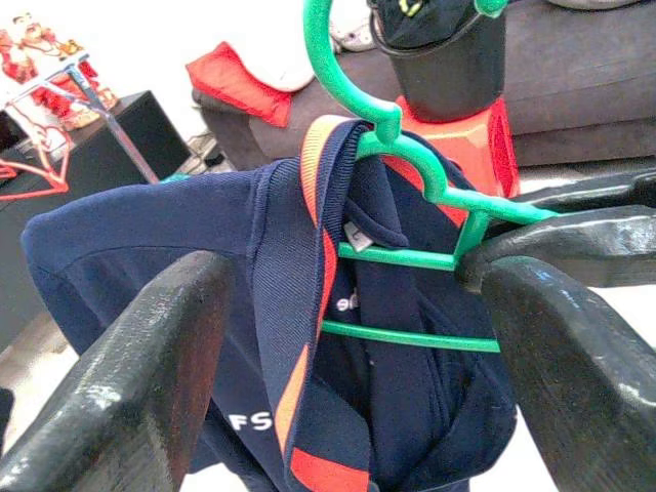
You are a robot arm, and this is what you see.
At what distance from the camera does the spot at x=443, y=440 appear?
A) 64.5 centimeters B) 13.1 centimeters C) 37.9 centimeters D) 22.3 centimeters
D
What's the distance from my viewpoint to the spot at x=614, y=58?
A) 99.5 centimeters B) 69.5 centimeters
A
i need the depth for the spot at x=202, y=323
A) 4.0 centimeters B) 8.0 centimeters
B
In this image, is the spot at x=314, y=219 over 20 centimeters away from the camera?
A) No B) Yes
A
